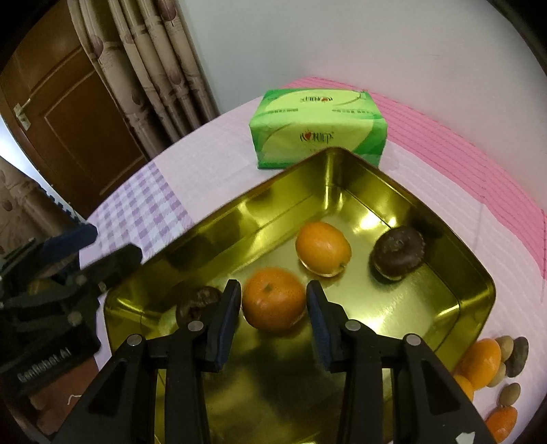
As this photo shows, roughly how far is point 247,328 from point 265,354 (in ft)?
0.078

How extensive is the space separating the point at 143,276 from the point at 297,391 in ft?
0.452

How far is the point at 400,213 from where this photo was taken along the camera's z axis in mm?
140

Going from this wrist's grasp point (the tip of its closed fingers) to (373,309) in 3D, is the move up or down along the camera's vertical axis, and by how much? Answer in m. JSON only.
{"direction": "down", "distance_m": 0.020}

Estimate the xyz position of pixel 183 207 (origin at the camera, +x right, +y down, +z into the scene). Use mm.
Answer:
(-98, -26, 218)

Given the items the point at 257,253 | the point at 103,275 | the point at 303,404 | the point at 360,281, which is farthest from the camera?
the point at 257,253

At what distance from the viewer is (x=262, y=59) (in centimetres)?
45.6

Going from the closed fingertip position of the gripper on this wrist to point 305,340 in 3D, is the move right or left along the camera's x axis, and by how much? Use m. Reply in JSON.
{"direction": "right", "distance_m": 0.022}

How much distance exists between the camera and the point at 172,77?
66.7 cm

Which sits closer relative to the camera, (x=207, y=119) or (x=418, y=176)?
(x=418, y=176)

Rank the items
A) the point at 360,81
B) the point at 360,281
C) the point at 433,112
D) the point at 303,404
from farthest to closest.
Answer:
1. the point at 360,81
2. the point at 433,112
3. the point at 360,281
4. the point at 303,404

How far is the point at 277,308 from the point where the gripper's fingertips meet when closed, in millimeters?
35

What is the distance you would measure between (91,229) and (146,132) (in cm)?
88.9

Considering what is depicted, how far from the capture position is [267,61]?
44.9 centimetres

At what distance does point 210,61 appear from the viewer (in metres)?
0.631

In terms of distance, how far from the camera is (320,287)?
4.09 inches

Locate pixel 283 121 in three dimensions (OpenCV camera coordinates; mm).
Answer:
(10, -101, 174)

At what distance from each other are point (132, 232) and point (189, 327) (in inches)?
8.06

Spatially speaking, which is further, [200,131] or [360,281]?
[200,131]

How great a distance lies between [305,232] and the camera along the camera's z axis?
0.144 m

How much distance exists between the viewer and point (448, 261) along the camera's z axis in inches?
4.41

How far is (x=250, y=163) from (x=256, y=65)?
0.498 metres

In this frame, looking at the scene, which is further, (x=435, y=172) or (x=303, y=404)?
(x=435, y=172)

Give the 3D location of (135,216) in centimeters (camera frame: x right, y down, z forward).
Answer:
(-17.8, -2.0, 23.3)

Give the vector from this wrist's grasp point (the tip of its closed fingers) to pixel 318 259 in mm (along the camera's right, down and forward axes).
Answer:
(29, -18, 5)

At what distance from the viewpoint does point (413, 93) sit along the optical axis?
244mm

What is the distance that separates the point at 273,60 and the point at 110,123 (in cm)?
86.4
